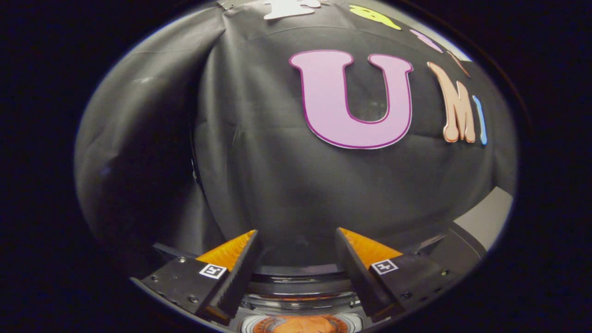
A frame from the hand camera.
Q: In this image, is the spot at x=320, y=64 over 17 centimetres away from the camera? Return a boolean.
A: True
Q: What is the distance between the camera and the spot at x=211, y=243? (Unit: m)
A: 0.318 metres
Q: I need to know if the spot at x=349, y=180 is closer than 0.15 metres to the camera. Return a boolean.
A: False
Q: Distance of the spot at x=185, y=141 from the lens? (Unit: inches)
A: 10.6 inches
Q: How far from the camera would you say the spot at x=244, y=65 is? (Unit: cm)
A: 25.9 centimetres
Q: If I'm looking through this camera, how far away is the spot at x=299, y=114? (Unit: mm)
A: 310 millimetres
